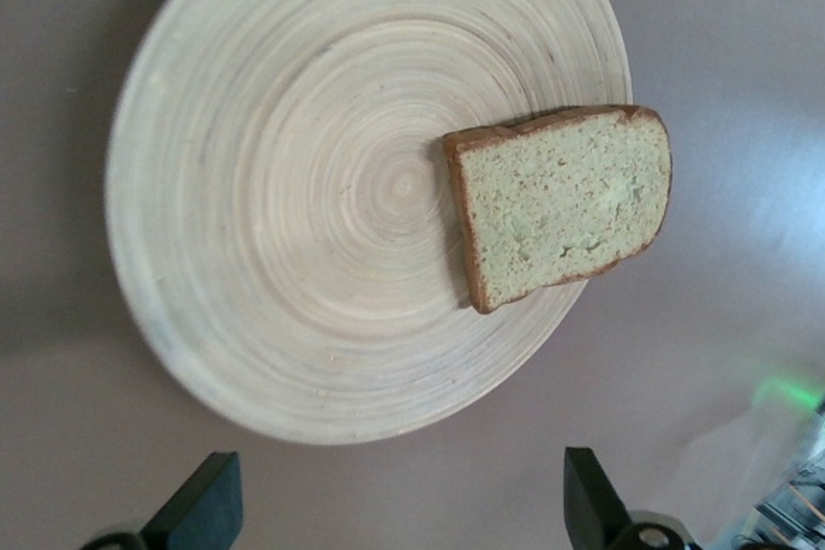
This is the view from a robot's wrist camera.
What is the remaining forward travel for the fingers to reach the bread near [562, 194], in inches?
Along where the gripper points, the separation between its tips and the bread near [562, 194] is 7.0 in.

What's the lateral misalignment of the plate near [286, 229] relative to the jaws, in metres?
The arm's lateral step to align the jaws with the plate near [286, 229] is 0.068 m left.

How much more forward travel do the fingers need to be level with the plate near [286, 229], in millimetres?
Projected onto the approach axis, the distance from the fingertips to the plate near [286, 229] comes to 121 mm.

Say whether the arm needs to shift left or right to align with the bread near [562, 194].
For alignment with the bread near [562, 194], the direction of travel is right.

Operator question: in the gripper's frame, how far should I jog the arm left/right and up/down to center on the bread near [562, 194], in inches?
The alignment correction needed for the bread near [562, 194] in the end effector's frame is 3.3 in right and 3.3 in up.

